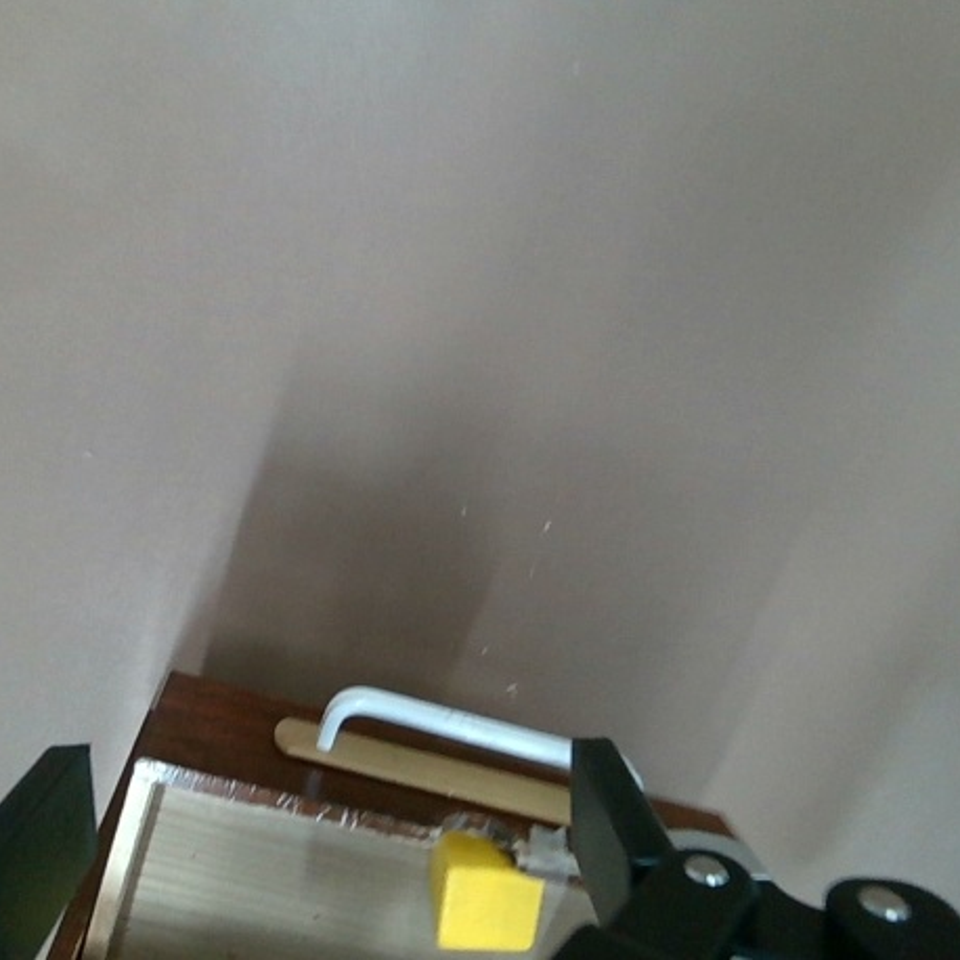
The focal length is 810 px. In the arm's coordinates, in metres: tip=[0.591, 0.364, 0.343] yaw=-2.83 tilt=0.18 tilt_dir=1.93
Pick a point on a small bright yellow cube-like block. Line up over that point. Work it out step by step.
Small bright yellow cube-like block: at (489, 906)
Spot straight below the gripper: (359, 395)
Gap right in the image ~ 0.061 m
Gap up in the image ~ -0.220 m
Image right, in the arm's axes = (cos(yaw), sin(yaw)) = (cos(-2.83), sin(-2.83)) = (-0.952, -0.307)
Image up, in the arm's axes = (-sin(yaw), cos(yaw)) = (0.307, -0.952)
Move = gap right * image right + gap up * image up = 0.061 * (-0.952, -0.307) + (-0.220) * (0.307, -0.952) = (-0.126, 0.191) m
New position = tip + move = (0.591, 0.364) + (-0.126, 0.191) = (0.465, 0.555) m
Length of the move = sqrt((-0.126)**2 + 0.191**2) = 0.229 m
Lined up before moving (within 0.02 m)? 0.229 >= 0.02, so no
